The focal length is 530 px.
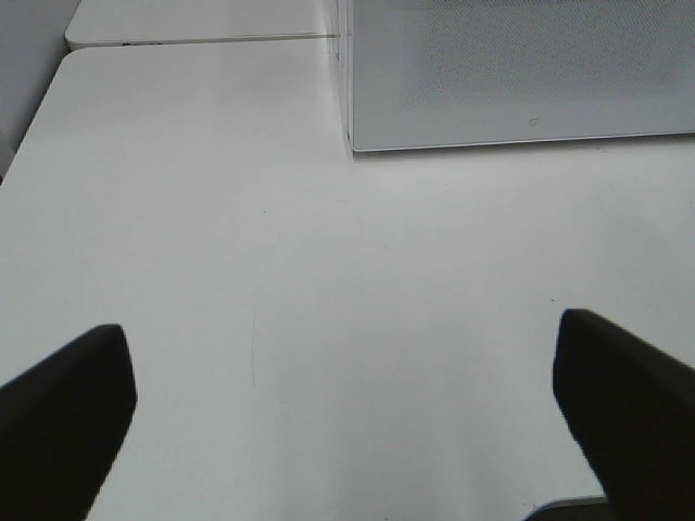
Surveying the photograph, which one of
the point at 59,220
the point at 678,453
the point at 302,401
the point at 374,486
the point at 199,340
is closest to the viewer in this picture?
the point at 678,453

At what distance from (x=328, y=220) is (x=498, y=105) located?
193mm

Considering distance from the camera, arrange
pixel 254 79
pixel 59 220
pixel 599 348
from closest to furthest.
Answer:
1. pixel 599 348
2. pixel 59 220
3. pixel 254 79

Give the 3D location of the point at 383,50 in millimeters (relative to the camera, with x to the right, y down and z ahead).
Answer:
(32, -154, 444)

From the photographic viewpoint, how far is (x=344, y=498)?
33.6 centimetres

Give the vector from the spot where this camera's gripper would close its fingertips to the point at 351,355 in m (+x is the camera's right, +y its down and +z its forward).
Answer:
(0.004, 0.057, 0.280)

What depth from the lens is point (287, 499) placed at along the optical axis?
1.103 ft

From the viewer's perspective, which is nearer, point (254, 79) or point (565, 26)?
point (565, 26)

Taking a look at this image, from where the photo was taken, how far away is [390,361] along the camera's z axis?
1.303ft

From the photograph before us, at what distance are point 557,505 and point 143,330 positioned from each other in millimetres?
314

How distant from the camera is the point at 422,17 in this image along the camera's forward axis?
432 millimetres

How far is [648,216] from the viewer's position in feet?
1.59

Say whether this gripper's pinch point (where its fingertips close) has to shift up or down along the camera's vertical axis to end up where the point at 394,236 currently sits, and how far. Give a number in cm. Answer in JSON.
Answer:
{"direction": "up", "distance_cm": 3.2}

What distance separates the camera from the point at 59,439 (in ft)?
0.31

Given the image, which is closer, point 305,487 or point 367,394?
point 305,487

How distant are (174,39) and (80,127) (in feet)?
0.64

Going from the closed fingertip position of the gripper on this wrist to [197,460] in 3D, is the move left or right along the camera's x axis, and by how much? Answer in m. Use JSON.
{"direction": "left", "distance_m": 0.097}

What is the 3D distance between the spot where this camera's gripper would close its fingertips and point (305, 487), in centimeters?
25.5

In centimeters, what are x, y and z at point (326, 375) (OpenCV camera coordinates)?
(-1.4, 10.1, 39.1)

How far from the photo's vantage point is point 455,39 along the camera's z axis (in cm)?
44.9

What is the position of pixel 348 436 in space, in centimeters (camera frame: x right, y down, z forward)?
(0.2, 13.4, 36.1)

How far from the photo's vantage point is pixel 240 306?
1.417 ft

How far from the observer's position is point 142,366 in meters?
0.40

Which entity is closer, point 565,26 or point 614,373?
point 614,373

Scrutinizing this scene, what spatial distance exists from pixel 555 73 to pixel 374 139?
17.1cm

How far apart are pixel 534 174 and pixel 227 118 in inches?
13.05

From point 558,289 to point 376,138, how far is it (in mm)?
215
